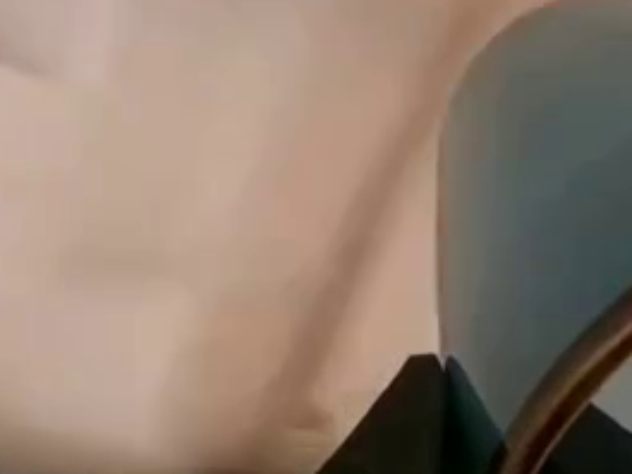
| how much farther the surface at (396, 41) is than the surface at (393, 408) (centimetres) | 13 |
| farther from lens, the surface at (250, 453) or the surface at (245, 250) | surface at (250, 453) |
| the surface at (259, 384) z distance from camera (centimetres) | 28 |
